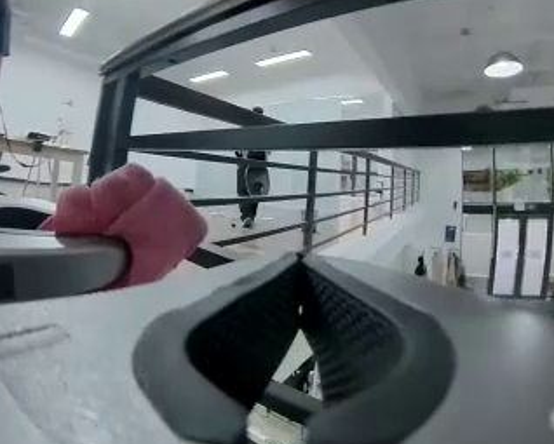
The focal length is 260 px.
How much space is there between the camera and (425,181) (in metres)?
6.39

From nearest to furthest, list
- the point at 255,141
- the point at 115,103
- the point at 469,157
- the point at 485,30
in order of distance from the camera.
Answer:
the point at 255,141, the point at 115,103, the point at 485,30, the point at 469,157

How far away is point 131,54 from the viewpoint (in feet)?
1.62

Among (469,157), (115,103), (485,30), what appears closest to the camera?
(115,103)

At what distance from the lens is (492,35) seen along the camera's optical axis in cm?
244.0

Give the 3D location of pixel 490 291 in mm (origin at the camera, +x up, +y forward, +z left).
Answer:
(-2252, 6058, -5457)

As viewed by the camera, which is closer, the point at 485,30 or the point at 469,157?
the point at 485,30

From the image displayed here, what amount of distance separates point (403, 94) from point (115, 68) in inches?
170.81

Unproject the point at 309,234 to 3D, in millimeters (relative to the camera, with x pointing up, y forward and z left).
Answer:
(-79, 1688, -199)

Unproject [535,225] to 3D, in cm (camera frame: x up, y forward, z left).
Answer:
(-65.3, 521.1, -648.2)

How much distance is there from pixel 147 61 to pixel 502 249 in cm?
814.4

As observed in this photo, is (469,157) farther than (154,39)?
Yes

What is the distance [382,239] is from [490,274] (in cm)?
588.7

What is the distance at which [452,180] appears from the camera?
19.804 feet

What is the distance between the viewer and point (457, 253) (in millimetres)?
6195

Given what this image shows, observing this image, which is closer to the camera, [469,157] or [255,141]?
[255,141]

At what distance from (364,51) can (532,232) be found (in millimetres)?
6754

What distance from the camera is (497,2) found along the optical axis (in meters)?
1.81

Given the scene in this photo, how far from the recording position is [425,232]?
21.559ft

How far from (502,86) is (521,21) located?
2.36 meters

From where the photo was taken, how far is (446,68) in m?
3.64

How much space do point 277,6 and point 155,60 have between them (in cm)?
31.8

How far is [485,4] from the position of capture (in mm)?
1902
